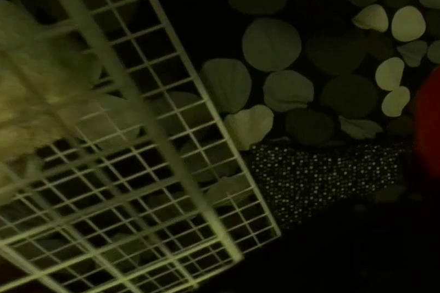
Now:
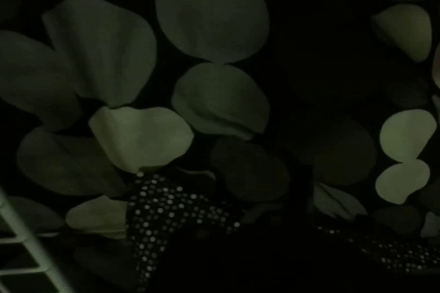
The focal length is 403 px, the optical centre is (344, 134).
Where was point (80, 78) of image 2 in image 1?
[214, 103]
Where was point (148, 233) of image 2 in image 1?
[268, 179]
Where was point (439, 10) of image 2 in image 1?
[384, 3]
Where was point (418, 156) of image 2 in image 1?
[400, 84]
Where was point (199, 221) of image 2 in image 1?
[293, 163]
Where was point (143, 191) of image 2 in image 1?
[257, 157]
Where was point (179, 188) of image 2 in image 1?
[276, 148]
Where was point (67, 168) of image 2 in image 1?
[203, 164]
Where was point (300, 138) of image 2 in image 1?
[333, 96]
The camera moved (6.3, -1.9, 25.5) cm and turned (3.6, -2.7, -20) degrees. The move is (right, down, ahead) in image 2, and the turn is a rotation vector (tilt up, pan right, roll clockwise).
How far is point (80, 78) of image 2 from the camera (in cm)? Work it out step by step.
Same point in image 1: (214, 103)
Lens distortion: small
Without the rotation = (214, 103) rotated by (-3.6, 2.7, 20) degrees = (249, 90)
Parallax in x = 249 - 80 = 169 px
Pixels from centre = 249 - 344 = -95 px
Depth = (focal length * move right - pixels from centre * move ahead) / parallax = (403 * 6.3 - (-95) * 25.5) / 169 = (2538.9 - (-2422.5)) / 169 = 4961.4 / 169 = 29.4 cm
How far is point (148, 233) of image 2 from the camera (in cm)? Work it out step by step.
Same point in image 1: (268, 179)
Lens distortion: small
Without the rotation = (268, 179) rotated by (-3.6, 2.7, 20) degrees = (272, 178)
Parallax in x = 272 - 148 = 124 px
Pixels from centre = 272 - 344 = -72 px
Depth = (focal length * move right - pixels from centre * move ahead) / parallax = (403 * 6.3 - (-72) * 25.5) / 124 = (2538.9 - (-1836)) / 124 = 4374.9 / 124 = 35.3 cm
